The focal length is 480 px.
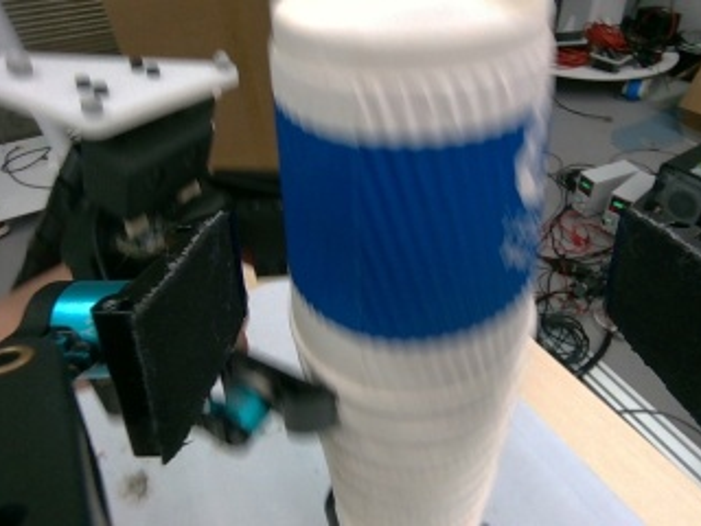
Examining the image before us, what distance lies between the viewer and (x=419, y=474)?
0.536 ft

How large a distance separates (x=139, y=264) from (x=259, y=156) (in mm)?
1885

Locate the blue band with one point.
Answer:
[406, 231]

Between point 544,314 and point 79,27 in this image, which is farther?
point 79,27

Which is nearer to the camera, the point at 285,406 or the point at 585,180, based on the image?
the point at 285,406

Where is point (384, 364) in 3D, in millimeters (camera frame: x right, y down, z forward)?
(10, 29, 134)

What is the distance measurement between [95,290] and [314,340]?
71 millimetres

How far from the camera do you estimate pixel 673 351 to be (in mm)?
83

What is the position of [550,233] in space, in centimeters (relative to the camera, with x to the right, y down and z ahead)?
(71.7, -10.6, 164.9)

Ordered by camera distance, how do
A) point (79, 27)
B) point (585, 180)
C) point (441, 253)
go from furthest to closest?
point (79, 27), point (585, 180), point (441, 253)

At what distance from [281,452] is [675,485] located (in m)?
0.35

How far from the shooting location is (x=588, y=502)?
37.7 cm

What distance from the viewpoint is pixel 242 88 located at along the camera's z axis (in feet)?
5.95

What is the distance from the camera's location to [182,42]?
5.428 feet

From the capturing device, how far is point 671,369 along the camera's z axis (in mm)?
84

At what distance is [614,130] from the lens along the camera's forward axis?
2.15 m

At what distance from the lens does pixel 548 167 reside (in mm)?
1950

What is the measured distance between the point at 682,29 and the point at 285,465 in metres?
3.33
